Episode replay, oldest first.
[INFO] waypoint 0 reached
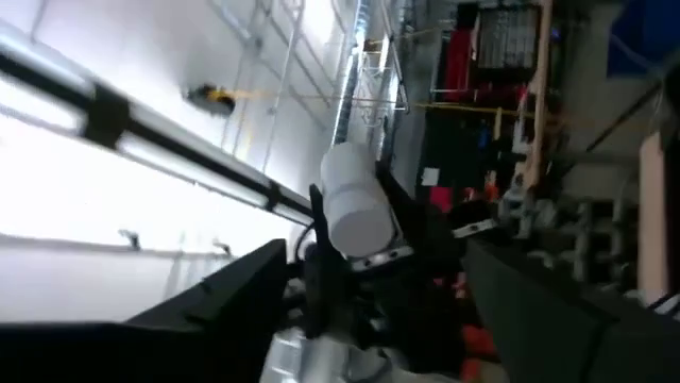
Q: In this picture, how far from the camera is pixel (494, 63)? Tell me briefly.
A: Its depth is about 2.33 metres.
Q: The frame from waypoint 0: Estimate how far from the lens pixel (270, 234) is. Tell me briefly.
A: Approximately 3.62 metres.
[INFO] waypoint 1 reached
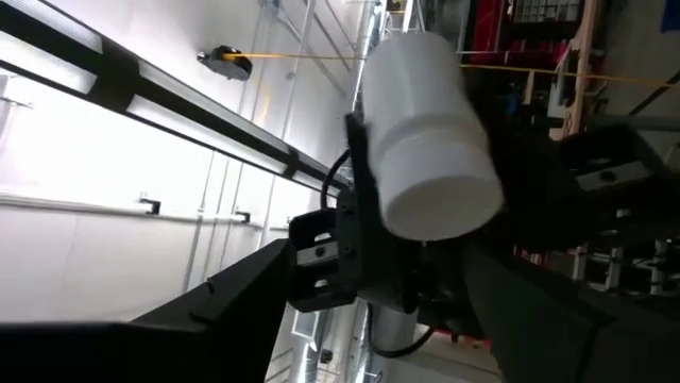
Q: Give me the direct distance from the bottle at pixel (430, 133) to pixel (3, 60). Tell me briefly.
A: Close to 1.28 metres.
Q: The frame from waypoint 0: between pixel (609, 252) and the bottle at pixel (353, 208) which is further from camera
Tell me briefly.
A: I think pixel (609, 252).
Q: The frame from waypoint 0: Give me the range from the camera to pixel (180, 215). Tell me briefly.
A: That's 2.44 metres.
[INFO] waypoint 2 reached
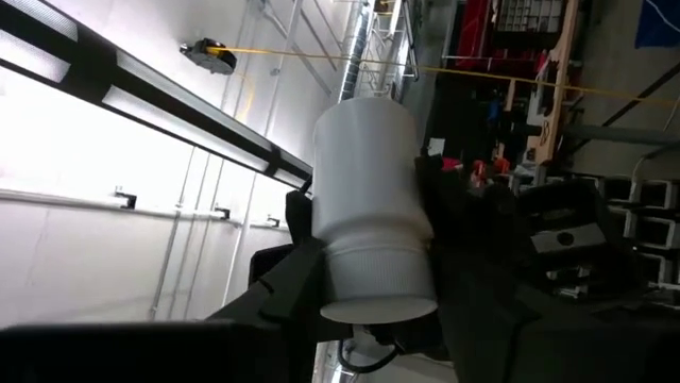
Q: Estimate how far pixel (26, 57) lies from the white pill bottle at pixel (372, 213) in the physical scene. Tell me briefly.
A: approx 1.29 metres
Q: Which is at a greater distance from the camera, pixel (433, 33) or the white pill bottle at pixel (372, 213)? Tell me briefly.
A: Pixel (433, 33) is further away.
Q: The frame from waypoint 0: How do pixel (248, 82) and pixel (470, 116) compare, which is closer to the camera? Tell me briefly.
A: Pixel (248, 82) is closest.
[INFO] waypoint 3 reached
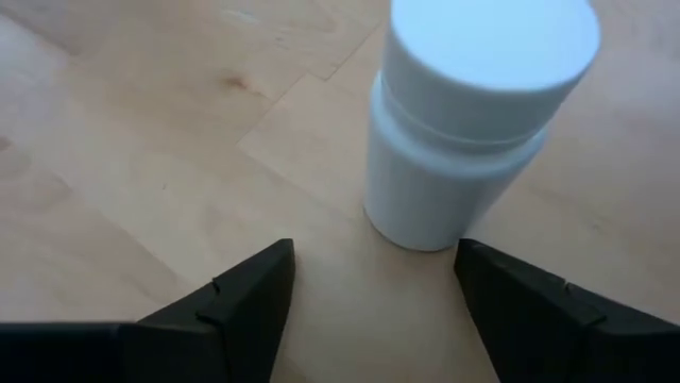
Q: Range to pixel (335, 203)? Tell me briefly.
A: The camera is 0.11 metres from pixel (335, 203).
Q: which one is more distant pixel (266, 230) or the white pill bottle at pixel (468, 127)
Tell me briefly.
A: The more distant is pixel (266, 230).
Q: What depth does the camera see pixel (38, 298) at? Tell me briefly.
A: Maybe 0.10 metres.
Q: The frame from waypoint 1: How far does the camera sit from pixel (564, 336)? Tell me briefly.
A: Close to 0.06 metres.
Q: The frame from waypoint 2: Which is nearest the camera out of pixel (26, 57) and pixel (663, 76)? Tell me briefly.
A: Pixel (26, 57) is nearer the lens.
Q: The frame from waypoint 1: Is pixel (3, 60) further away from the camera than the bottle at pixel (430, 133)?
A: yes
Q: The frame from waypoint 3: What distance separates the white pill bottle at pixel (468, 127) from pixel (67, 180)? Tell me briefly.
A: Close to 0.13 metres.
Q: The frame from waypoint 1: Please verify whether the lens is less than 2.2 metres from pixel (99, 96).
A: yes
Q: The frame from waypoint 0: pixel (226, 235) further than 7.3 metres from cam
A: no
